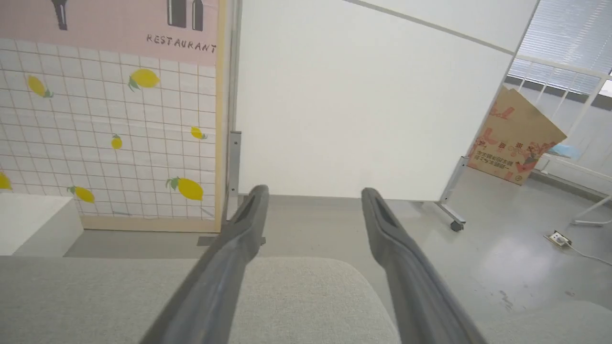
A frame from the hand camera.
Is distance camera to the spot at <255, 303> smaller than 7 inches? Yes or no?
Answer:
No
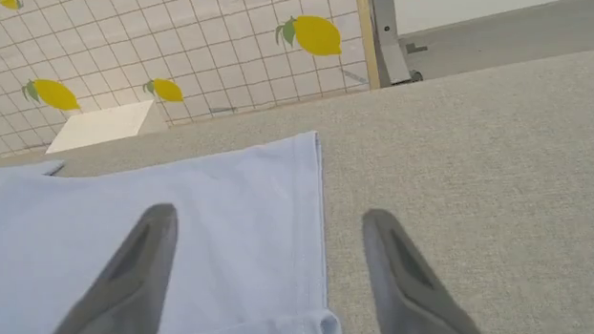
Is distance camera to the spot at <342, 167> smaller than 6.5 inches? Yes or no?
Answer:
No
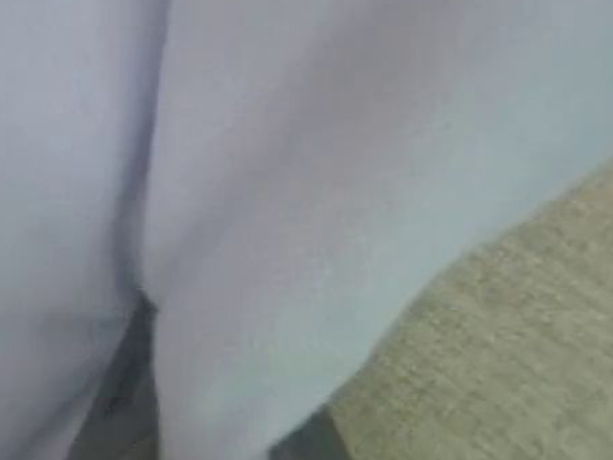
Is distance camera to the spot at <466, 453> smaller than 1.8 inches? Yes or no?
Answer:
No
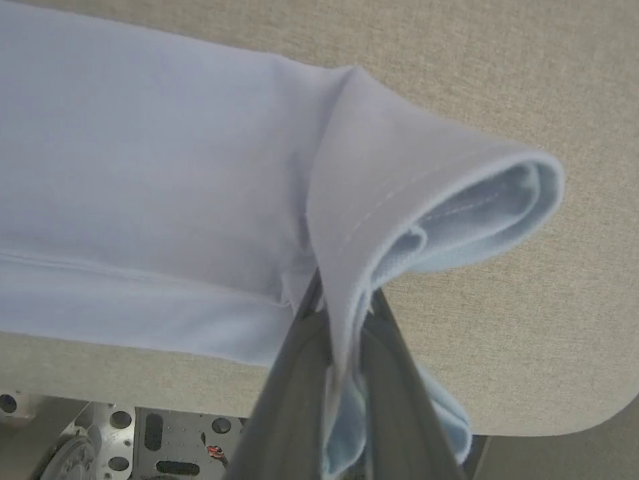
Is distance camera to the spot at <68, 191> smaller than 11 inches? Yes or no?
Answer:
Yes
